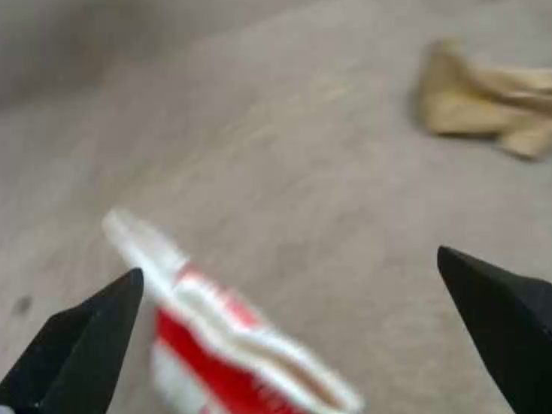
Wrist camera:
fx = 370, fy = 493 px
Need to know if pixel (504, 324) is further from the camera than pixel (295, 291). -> no
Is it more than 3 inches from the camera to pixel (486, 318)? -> yes
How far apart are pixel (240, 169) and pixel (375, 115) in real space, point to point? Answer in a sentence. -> It comes to 7.0 inches.
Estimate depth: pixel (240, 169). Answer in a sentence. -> The camera is 14.5 inches from pixel (240, 169).
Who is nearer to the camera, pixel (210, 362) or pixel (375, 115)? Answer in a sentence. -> I'd say pixel (210, 362).
